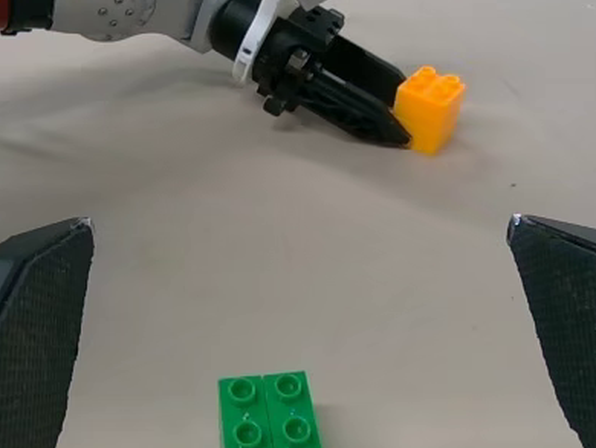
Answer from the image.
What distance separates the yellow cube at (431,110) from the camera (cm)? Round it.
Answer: 35
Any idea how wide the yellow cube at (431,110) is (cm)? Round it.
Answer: 4
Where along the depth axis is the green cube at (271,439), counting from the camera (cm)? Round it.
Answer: 20
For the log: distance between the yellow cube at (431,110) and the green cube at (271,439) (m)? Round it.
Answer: 0.22
